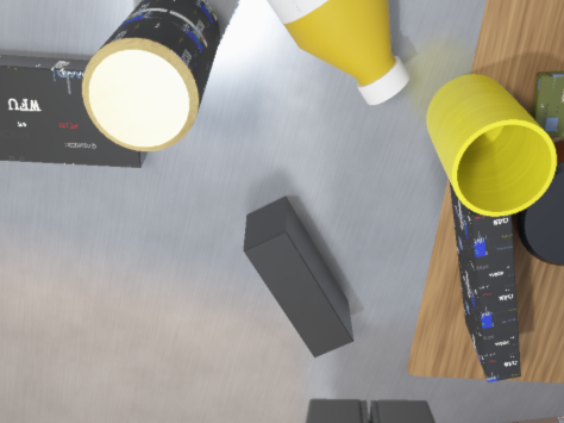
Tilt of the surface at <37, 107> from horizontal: 0 deg
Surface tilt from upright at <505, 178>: 0 deg
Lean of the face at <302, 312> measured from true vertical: 90 deg
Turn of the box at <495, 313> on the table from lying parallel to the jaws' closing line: 77 deg
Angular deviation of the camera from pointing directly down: 27 deg
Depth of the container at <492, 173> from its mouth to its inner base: 8.7 cm
